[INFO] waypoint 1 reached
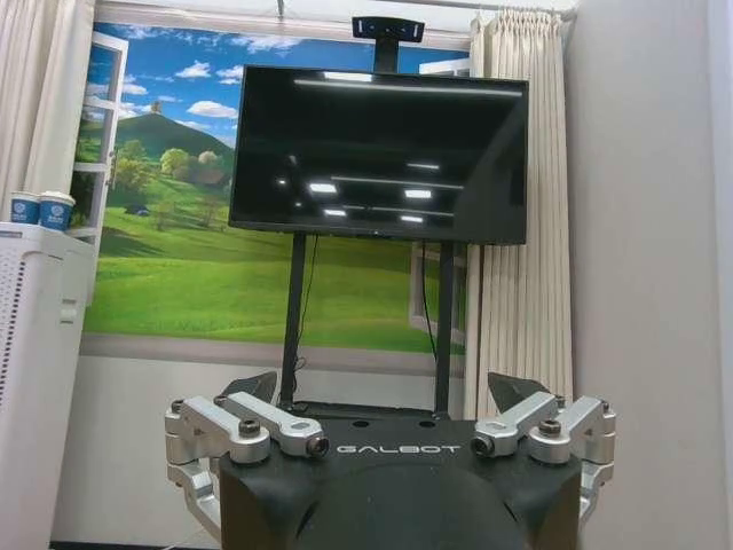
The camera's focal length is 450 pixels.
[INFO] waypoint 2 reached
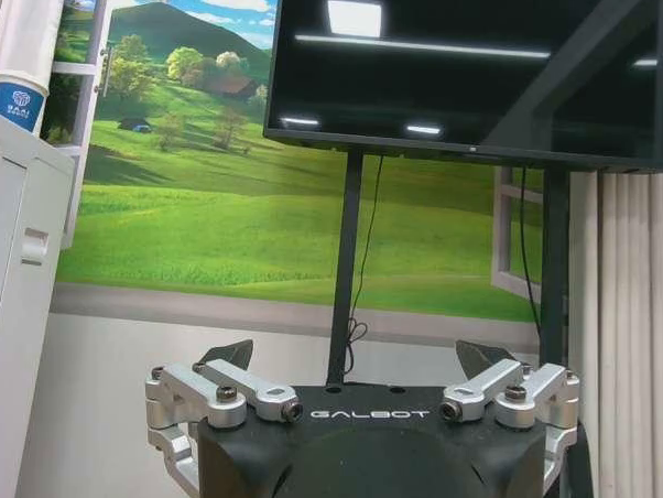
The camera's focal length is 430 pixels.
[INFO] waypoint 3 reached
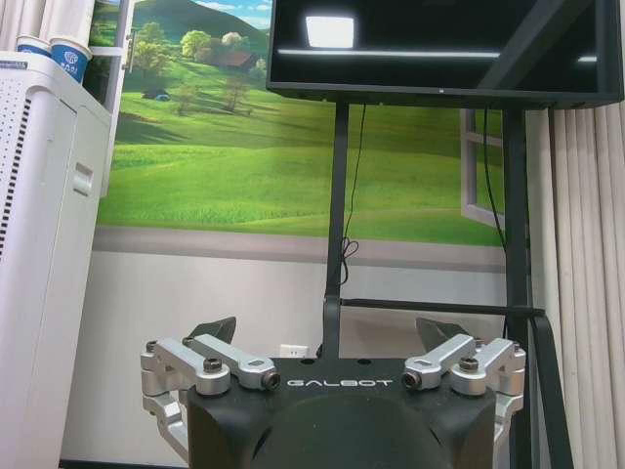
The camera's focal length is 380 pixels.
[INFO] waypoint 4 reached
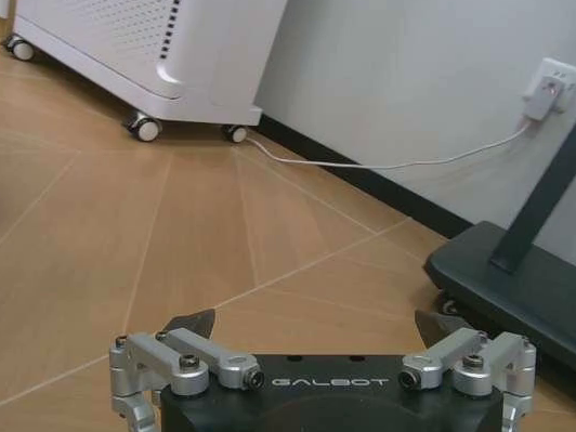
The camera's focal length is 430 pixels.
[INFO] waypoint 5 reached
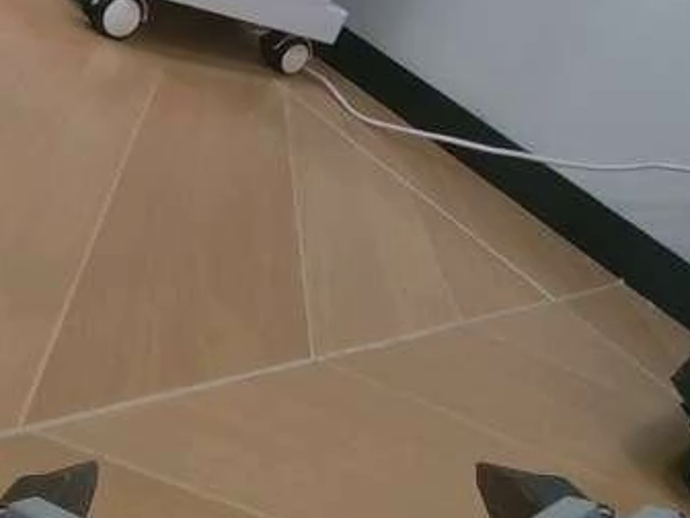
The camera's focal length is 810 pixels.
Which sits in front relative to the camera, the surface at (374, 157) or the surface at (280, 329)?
the surface at (280, 329)
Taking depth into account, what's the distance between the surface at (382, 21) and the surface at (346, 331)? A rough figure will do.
roughly 0.7 meters
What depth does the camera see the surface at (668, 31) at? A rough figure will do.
roughly 1.0 meters
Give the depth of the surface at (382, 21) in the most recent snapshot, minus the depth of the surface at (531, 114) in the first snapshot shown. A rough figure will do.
-0.5 meters
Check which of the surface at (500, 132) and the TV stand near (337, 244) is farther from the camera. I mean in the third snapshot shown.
the surface at (500, 132)
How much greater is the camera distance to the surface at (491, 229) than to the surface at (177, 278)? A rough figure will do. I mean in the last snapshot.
roughly 0.4 meters
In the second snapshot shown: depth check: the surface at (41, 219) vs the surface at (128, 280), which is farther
the surface at (128, 280)
